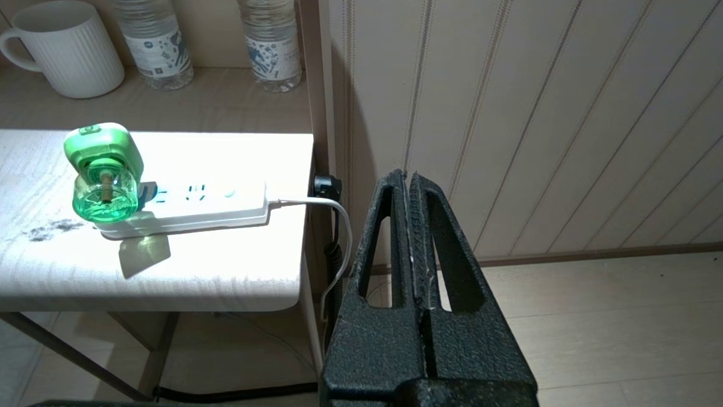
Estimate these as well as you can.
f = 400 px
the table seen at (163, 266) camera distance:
386 millimetres.
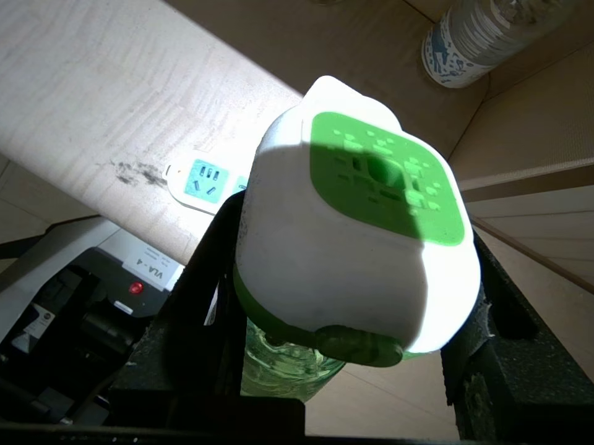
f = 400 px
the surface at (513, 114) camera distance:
355 millimetres.
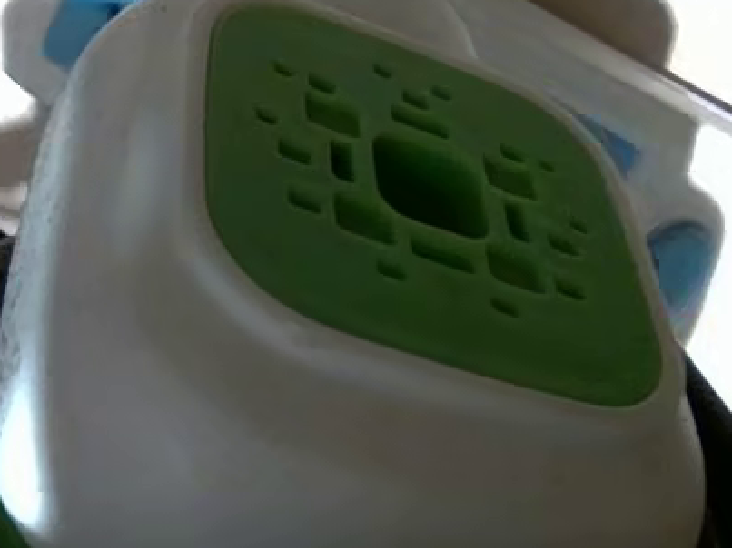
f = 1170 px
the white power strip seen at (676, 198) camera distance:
237 millimetres.
